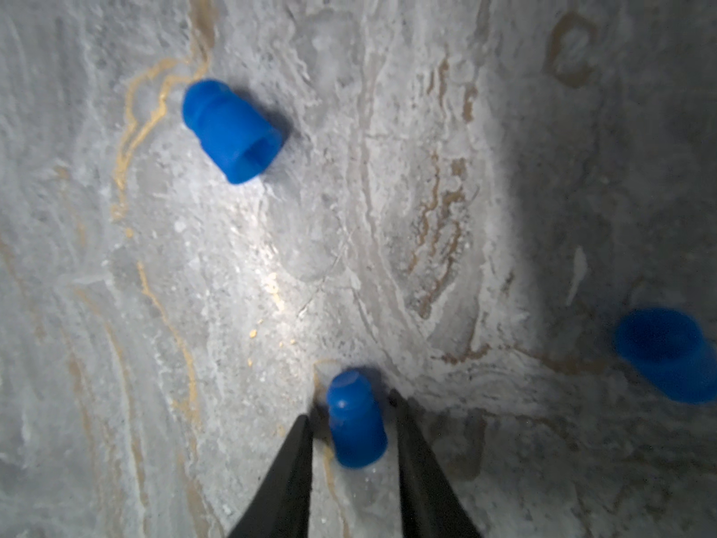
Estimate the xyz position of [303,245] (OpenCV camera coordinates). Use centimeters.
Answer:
(-1.5, -0.6, 8.4)

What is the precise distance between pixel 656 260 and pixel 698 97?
0.04m

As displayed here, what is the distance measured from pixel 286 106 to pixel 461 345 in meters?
0.08

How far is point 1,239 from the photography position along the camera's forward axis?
0.09 meters

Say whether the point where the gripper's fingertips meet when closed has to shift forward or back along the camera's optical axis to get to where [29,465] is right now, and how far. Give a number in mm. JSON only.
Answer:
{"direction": "forward", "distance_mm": 19}

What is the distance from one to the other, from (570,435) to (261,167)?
11.5 cm

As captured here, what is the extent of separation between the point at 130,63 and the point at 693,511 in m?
0.20

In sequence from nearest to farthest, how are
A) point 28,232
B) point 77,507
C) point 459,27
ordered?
point 459,27 < point 28,232 < point 77,507

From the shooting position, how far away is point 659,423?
8.8cm

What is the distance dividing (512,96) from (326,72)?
0.04 m

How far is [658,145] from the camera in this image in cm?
7.0

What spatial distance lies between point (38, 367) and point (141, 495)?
0.185 ft

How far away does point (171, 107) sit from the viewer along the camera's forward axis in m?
0.08

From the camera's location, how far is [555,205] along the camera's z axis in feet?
0.25

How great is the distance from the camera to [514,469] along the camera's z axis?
0.315 ft

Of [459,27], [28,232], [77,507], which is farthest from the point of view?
[77,507]

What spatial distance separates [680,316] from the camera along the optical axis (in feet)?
0.24

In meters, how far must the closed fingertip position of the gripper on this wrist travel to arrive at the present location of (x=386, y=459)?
0.01

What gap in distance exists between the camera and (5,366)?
105 millimetres

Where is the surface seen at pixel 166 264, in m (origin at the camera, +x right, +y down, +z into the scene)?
(-0.057, -0.001, 0.089)

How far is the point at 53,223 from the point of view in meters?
0.09

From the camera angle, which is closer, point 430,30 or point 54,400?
point 430,30

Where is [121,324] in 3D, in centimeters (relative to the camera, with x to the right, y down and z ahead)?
(-7.5, 1.6, 9.6)

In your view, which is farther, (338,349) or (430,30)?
(338,349)

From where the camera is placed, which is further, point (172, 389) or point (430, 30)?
point (172, 389)

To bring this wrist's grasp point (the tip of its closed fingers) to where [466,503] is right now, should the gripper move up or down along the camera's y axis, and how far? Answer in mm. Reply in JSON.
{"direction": "down", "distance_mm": 23}

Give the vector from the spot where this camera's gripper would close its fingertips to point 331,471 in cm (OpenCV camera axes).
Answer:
(-1.0, 1.4, 0.6)
